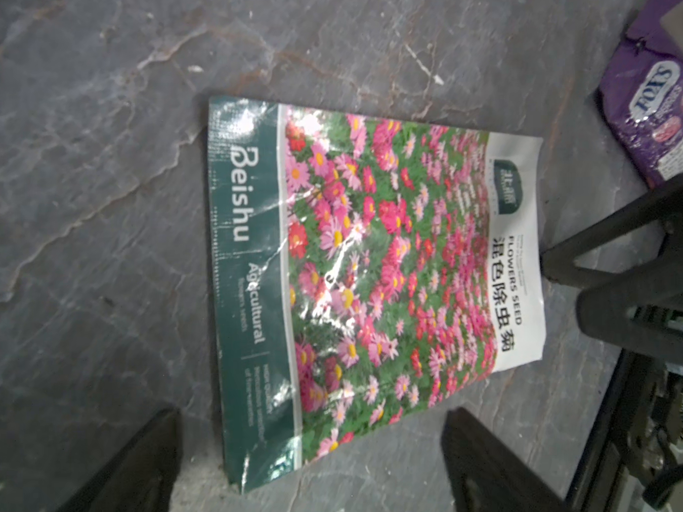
hand lateral shift for the purple snack pouch at (x=680, y=126): Right: 24.9 cm.
end effector to the purple snack pouch at (x=680, y=126) axial: 16.9 cm.
hand-cam up/down offset from the tool axis to the purple snack pouch at (x=680, y=126): Up: 4.3 cm.
